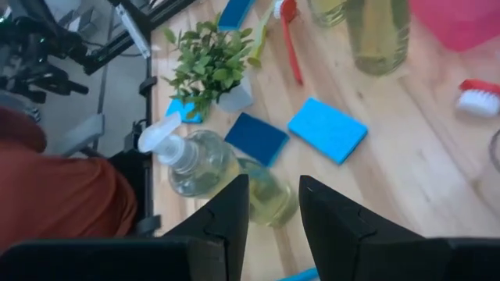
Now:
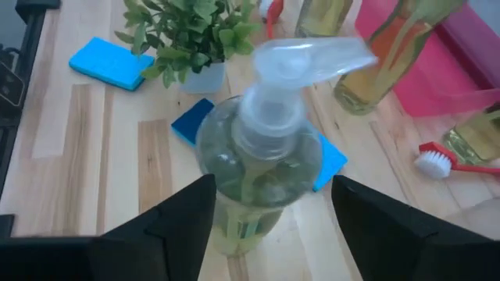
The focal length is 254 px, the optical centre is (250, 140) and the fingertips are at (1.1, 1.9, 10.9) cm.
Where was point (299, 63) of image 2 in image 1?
[157, 134]
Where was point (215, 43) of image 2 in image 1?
[219, 80]
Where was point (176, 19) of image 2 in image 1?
[190, 77]
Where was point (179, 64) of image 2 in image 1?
[204, 101]
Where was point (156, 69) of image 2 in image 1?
[196, 108]
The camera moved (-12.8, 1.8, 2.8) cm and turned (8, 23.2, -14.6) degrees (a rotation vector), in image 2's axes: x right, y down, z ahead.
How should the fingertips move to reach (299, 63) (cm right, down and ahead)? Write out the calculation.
Match in image 1: (157, 134)
Lens distortion: small
With the camera's turn undone = (157, 134) rotated by (-8, -23.2, 14.6) degrees = (13, 127)
Shift in x = 13 − 299 = -286 px
Pixels from centre = 13 − 250 = -237 px
Depth = (focal length × move right − pixels from centre × move ahead) ÷ shift = (254 × (-12.8) − (-237) × 2.8) ÷ (-286) = (-3251.2 − (-663.6)) ÷ (-286) = -2587.6 ÷ (-286) = 9.0 cm
Right of the camera = (x − centre x) × depth ÷ focal length = (299 − 250) × 9.0 ÷ 254 = 1.7 cm
Down from the camera = (y − centre y) × depth ÷ focal length = (63 − 140) × 9.0 ÷ 254 = -2.7 cm
Offset = (right, down, depth) − fingertips = (1.7, -2.7, 9.0) − (1.1, 1.9, 10.9) = (0.6, -4.6, -1.9) cm
Would the fingertips close on that exact spot? no
